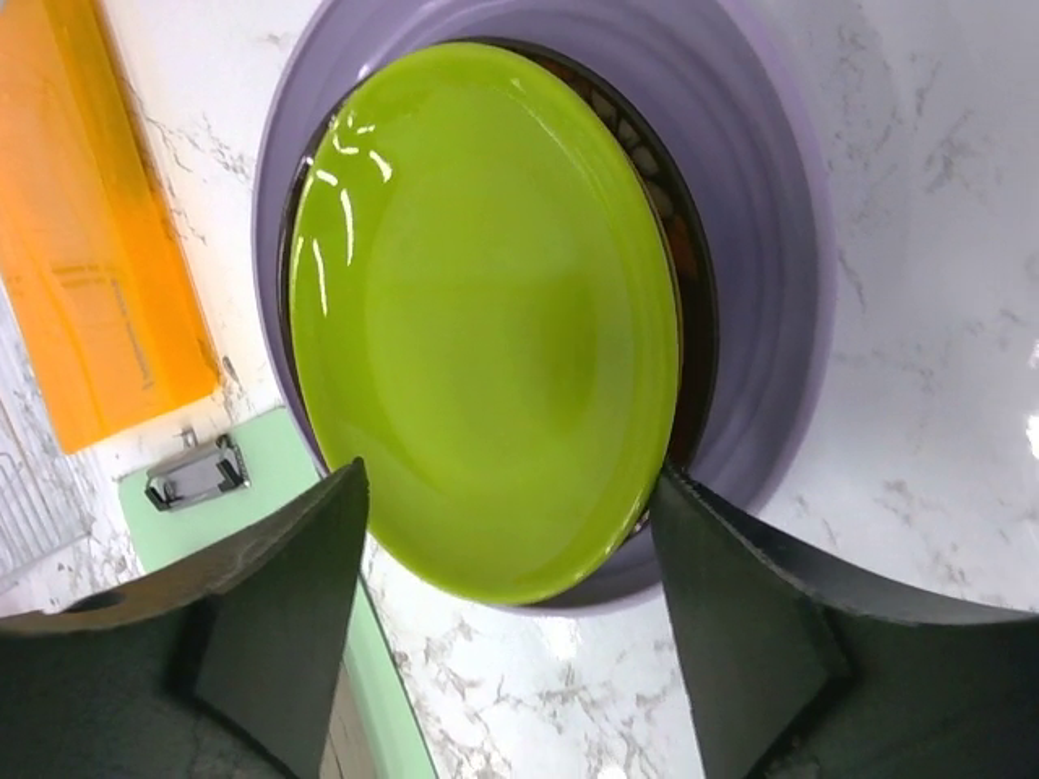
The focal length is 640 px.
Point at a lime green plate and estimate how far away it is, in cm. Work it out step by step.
Location: (484, 325)
Edge pixels: (441, 46), (526, 601)
Apparent span = sqrt((526 - 441)^2 + (601 - 46)^2) = 561 px
Physical span ≈ 14.3 cm
Depth = focal length * physical span / apparent span = 640 * 14.3 / 561 = 16.3 cm
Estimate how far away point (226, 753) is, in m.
0.078
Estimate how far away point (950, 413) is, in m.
0.145
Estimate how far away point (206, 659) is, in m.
0.073
